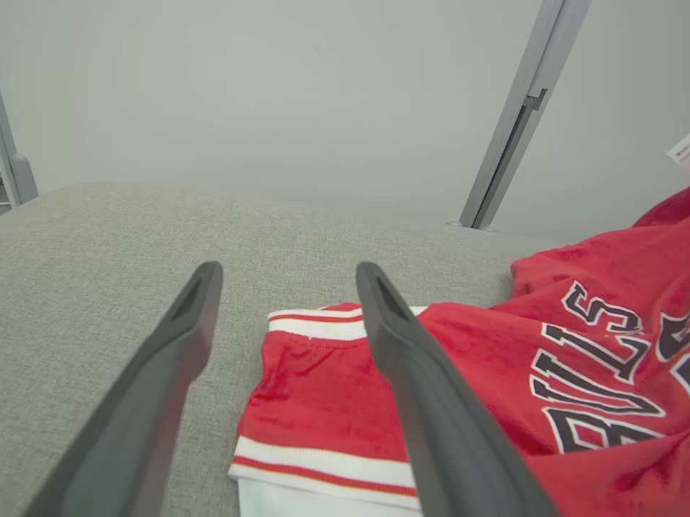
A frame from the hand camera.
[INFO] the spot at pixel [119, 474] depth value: 0.05 m.
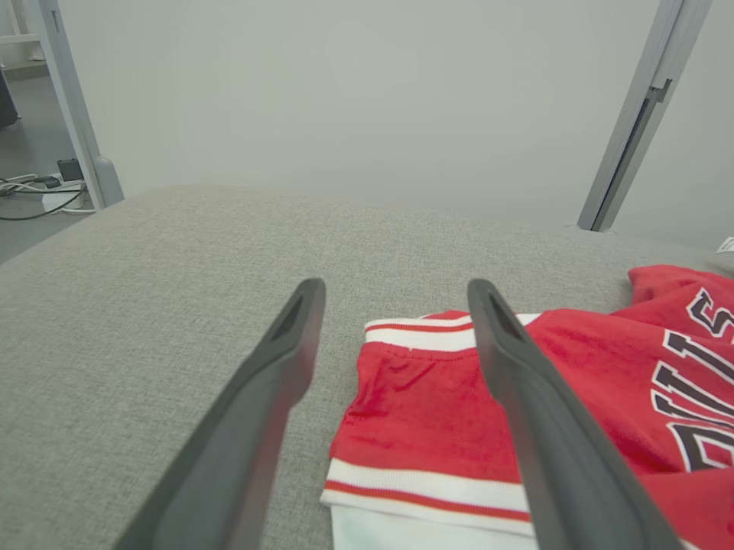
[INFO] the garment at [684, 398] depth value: 0.17 m.
